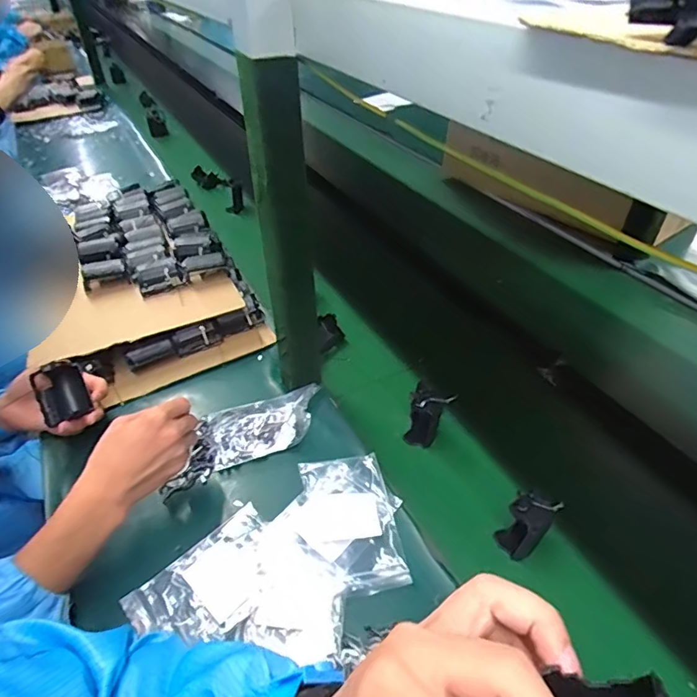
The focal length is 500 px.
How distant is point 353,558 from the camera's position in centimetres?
50.8

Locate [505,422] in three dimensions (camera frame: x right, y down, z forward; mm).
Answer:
(233, 111, 741)

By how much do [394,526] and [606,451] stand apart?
0.367 metres

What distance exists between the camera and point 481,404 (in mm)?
739

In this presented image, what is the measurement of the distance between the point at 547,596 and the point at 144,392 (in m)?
0.562

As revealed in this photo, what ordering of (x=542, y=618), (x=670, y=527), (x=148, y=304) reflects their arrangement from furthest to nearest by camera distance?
(x=148, y=304), (x=670, y=527), (x=542, y=618)

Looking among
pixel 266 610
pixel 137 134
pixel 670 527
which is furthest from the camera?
pixel 137 134

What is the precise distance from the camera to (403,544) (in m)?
0.524

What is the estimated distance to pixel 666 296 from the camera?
928 millimetres

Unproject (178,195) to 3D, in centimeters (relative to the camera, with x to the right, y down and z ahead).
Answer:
(-33.2, -29.9, 96.8)

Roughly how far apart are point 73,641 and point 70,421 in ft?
1.049

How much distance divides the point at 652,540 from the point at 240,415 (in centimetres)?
57.2

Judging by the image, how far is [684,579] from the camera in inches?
24.94

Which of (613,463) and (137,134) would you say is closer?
(613,463)

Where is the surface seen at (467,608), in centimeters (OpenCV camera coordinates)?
(5.5, 12.0, 22.8)

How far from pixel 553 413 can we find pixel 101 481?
594 mm

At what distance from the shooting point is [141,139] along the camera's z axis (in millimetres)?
1329

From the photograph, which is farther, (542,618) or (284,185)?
(284,185)

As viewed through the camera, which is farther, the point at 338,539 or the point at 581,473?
the point at 581,473

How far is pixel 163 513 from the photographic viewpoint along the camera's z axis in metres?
0.571

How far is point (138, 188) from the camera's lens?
97.7cm

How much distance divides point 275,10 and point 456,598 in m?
0.425

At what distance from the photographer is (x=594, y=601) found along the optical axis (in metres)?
0.490
